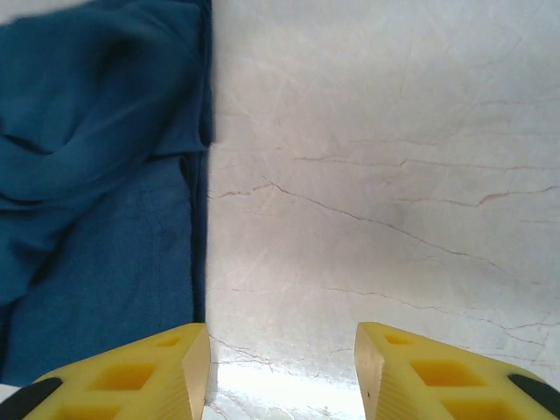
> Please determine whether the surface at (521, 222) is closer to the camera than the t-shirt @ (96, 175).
yes
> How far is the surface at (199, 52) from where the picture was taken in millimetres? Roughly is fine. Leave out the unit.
172
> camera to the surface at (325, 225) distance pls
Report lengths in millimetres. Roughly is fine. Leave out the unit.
158
